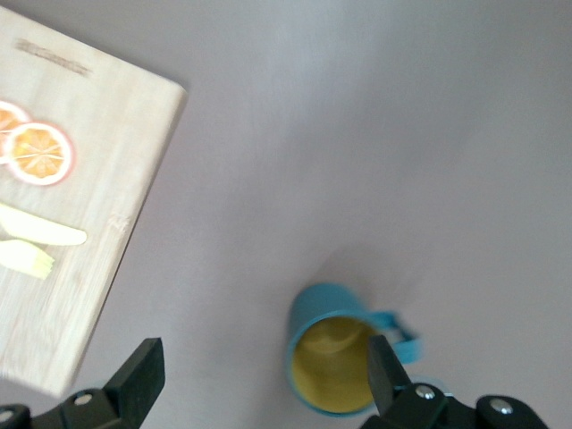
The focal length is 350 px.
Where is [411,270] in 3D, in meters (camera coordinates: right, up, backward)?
(0.123, -0.054, -0.345)

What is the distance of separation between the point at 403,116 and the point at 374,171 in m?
0.06

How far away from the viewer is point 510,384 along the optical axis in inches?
13.88

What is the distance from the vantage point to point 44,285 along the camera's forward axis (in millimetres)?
322

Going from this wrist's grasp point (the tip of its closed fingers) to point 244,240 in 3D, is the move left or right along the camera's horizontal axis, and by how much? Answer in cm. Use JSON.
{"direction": "left", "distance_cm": 3.2}

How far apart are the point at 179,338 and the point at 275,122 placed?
234 millimetres

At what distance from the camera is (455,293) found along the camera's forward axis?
34.6 cm

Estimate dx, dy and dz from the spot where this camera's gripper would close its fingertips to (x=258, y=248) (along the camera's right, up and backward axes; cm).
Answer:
(-1.8, 2.8, -17.9)

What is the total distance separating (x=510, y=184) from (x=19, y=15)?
48.8 centimetres

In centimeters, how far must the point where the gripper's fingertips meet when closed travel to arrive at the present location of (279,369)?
21.0

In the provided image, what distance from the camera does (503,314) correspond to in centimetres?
34.8

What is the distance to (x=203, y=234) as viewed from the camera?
1.120 ft

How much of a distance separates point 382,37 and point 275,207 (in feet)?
0.63

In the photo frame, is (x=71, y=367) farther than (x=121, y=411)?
Yes

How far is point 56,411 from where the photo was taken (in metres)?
0.10

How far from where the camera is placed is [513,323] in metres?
0.35

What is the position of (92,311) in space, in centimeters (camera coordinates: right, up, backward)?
(-18.9, -9.2, -33.1)

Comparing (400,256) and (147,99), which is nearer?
(147,99)

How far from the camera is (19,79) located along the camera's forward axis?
312 mm

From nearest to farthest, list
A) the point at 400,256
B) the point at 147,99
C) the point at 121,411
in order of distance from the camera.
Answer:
1. the point at 121,411
2. the point at 147,99
3. the point at 400,256

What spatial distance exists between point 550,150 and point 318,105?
23.1cm

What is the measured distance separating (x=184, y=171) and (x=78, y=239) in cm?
11.6

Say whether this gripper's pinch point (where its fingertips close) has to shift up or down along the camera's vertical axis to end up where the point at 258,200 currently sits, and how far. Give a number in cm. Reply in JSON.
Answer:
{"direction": "up", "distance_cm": 7.5}

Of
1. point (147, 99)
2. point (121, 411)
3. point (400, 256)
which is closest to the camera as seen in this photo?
point (121, 411)

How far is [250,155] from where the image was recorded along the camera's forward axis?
13.23 inches

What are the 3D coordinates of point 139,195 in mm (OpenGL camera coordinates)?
(-140, 20, -325)
